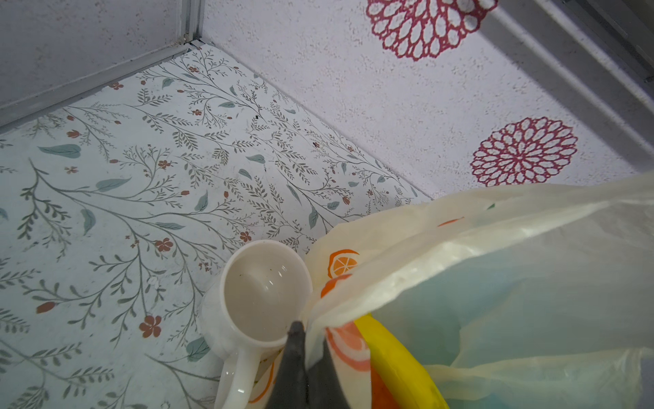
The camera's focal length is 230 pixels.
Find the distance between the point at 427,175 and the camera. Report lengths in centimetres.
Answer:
57.4 cm or so.
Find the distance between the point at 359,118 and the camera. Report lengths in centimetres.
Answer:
53.6 cm or so.
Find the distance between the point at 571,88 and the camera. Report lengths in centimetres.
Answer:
39.2 cm or so.
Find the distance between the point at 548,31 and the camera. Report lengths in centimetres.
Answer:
36.0 cm or so.
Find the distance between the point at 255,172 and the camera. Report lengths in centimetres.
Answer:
35.8 cm or so.
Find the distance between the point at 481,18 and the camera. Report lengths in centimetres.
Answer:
37.6 cm or so.
